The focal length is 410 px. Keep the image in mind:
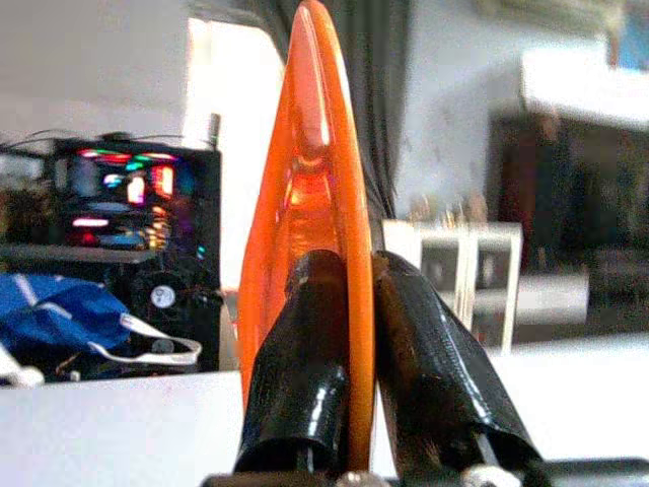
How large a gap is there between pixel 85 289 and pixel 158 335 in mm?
153

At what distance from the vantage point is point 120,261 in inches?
34.53

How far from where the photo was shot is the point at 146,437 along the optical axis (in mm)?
447

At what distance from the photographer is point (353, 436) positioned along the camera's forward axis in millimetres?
62

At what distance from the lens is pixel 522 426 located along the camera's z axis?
0.210 ft

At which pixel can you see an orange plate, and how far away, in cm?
(309, 202), 15.4 cm

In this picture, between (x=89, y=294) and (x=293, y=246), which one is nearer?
(x=293, y=246)

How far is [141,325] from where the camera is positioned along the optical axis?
2.508 ft

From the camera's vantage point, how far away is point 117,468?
39.6cm

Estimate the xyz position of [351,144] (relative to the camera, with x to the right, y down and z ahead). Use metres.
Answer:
(0.005, -0.018, 0.078)

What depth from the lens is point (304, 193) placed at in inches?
6.16

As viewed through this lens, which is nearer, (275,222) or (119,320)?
(275,222)

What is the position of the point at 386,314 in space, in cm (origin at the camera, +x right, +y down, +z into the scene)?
(1.0, 1.2, 7.0)

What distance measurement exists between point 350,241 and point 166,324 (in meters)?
0.894

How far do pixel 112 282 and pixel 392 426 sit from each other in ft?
3.023

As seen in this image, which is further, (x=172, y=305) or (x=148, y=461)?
(x=172, y=305)

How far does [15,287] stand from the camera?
0.679 metres

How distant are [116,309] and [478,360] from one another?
0.829m
